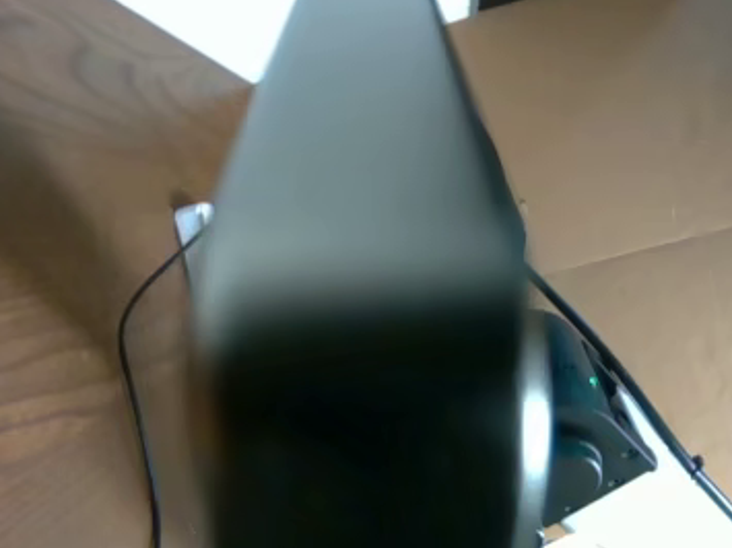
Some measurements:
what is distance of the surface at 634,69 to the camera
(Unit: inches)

38.4 in.

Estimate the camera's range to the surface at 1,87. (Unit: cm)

43.7 cm.

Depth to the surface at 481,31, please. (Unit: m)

1.018 m.

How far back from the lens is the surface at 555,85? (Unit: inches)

39.3 in.

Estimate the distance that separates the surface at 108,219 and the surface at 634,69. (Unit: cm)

79.2 cm.

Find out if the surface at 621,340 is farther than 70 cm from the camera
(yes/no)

Yes.

